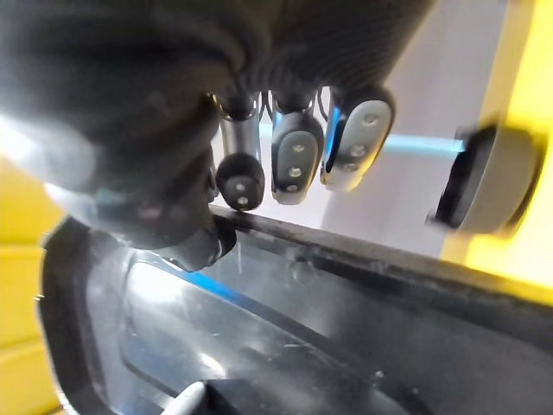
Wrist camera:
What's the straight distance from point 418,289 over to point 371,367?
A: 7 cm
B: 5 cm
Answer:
B: 5 cm
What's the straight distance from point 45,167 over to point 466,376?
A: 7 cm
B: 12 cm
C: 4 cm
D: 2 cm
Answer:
B: 12 cm
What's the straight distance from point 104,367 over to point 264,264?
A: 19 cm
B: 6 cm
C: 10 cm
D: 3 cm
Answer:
A: 19 cm
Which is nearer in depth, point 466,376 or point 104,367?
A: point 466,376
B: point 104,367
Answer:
A: point 466,376
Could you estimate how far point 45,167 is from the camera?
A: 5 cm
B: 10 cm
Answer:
A: 5 cm
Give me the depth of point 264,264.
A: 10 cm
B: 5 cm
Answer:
A: 10 cm
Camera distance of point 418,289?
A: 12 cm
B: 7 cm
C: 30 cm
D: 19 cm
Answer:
B: 7 cm
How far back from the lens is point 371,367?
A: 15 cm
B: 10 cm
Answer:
B: 10 cm
